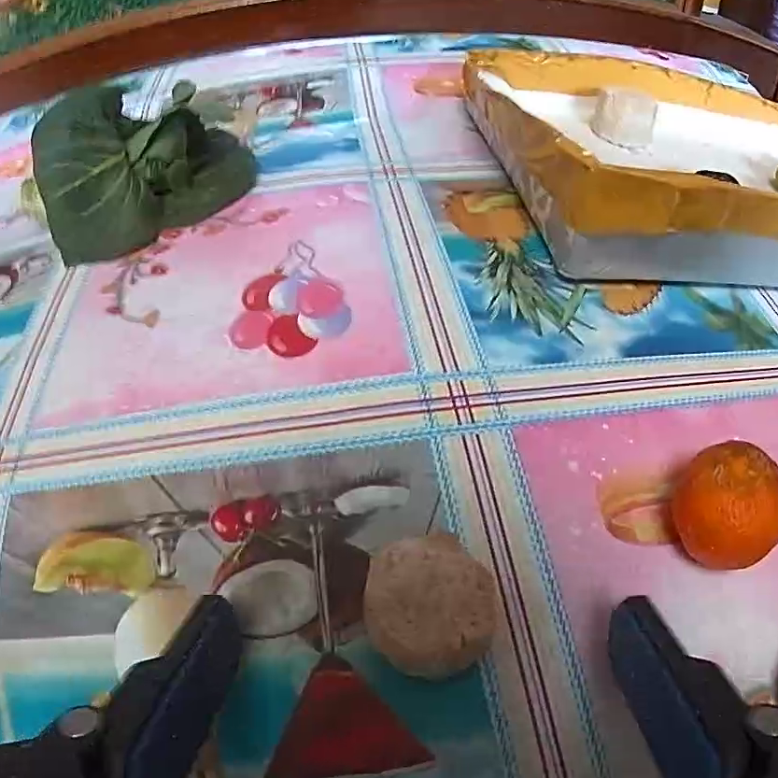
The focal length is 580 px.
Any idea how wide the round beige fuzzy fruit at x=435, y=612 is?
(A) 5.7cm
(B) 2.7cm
(B) 2.7cm
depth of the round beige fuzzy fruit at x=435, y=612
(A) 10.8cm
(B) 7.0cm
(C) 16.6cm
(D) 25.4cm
(A) 10.8cm
